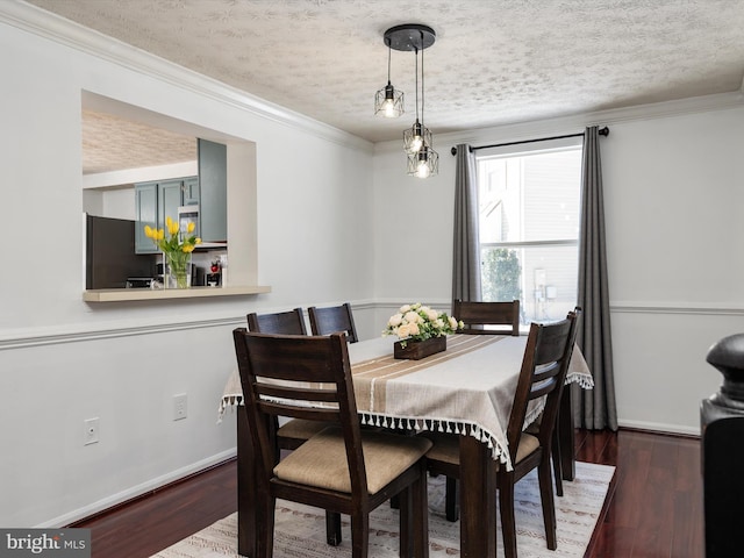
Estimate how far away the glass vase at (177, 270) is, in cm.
327.1
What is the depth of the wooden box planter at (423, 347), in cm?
242.4
